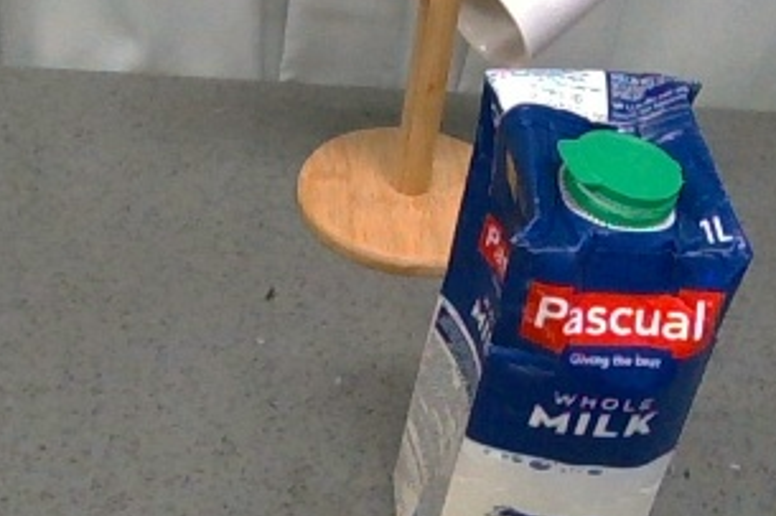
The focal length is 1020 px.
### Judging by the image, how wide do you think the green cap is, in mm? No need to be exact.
30 millimeters, roughly.

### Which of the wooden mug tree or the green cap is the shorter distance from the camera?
Should be the green cap.

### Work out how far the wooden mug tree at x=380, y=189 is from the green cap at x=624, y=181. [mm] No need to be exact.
The distance is about 317 millimeters.

